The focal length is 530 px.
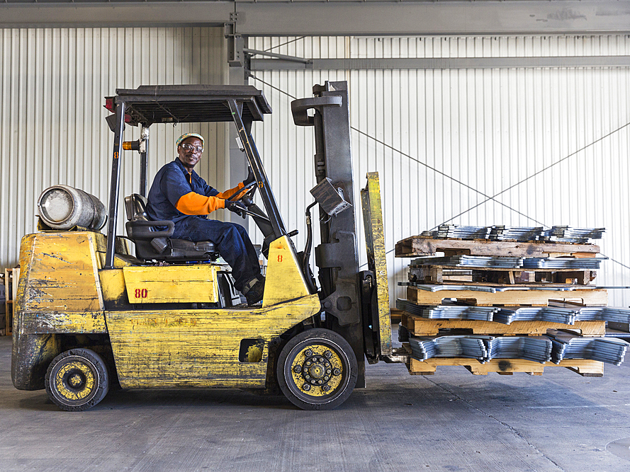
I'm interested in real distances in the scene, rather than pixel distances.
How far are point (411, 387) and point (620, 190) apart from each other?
8.69 metres

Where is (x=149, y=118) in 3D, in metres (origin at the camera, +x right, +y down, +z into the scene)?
(-1.55, -1.10, 4.97)

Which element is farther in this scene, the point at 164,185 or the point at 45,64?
the point at 45,64

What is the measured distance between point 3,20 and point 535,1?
1042 cm

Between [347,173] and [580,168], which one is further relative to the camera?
[580,168]

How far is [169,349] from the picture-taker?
4285mm

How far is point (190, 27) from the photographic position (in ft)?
37.9

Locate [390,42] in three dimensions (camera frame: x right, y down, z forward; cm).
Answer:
(165, -420, 1157)

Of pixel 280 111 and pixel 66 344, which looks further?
pixel 280 111

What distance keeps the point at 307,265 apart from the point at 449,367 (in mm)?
3066

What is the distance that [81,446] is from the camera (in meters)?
3.49

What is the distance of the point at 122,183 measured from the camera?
11303mm

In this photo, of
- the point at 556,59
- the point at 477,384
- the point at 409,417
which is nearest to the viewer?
the point at 409,417

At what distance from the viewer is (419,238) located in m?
4.72

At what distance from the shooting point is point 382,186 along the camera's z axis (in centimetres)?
1152

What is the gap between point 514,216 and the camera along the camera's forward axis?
37.6 ft

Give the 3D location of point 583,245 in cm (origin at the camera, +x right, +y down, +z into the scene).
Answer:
(237, 9, 471)

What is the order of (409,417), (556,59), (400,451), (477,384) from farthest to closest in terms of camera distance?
(556,59) → (477,384) → (409,417) → (400,451)

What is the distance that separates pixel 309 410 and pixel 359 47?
30.0 feet

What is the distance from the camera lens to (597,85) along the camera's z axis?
1164cm

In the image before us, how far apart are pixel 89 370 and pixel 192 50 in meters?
8.98

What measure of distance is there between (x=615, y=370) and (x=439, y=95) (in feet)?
23.0

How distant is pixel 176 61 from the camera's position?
11.6 metres
